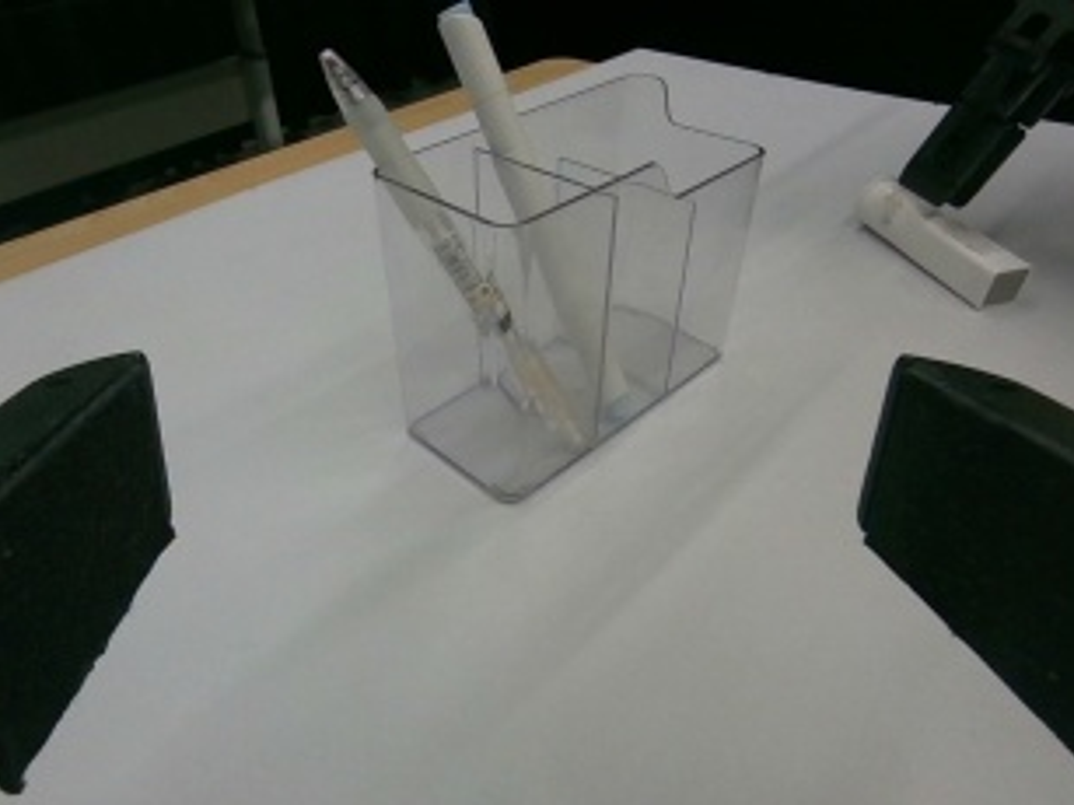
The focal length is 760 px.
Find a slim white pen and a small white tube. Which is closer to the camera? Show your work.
Slim white pen: at (578, 295), depth: about 22.0 cm
Small white tube: at (967, 260), depth: about 32.8 cm
Depths: 22.0 < 32.8
Answer: slim white pen
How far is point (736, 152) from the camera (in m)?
0.267
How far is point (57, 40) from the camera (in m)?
1.713
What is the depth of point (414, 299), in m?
0.240
